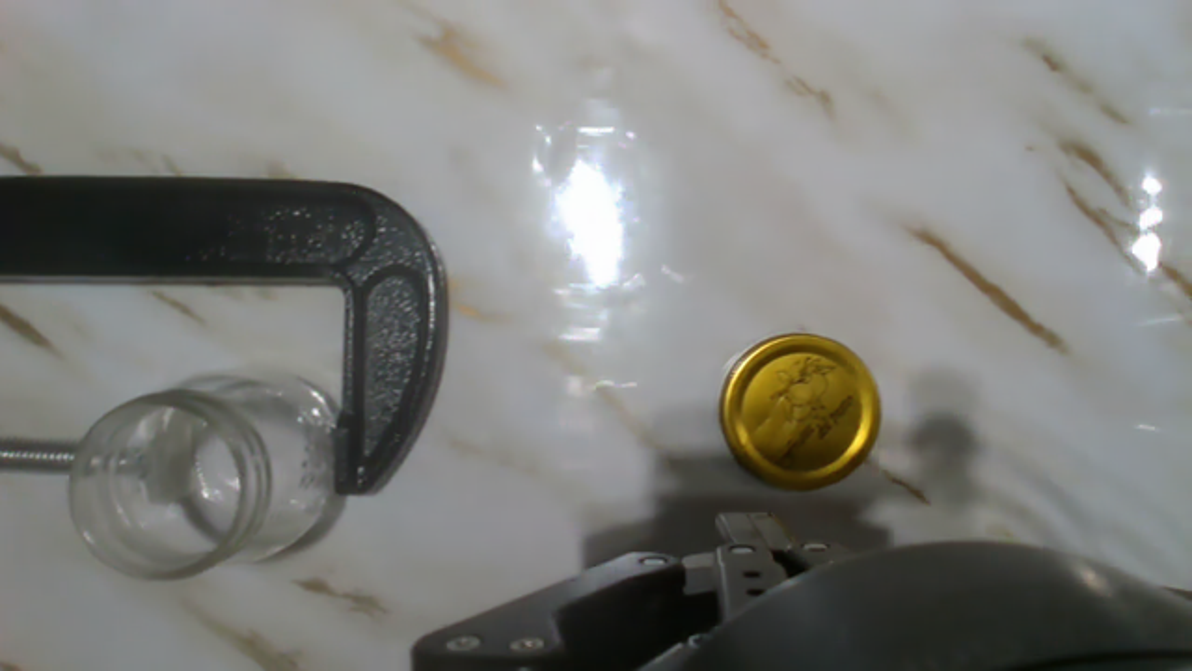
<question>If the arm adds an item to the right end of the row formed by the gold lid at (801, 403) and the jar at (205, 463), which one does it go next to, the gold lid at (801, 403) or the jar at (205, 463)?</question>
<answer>the gold lid</answer>
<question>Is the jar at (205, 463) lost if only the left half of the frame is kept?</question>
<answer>no</answer>
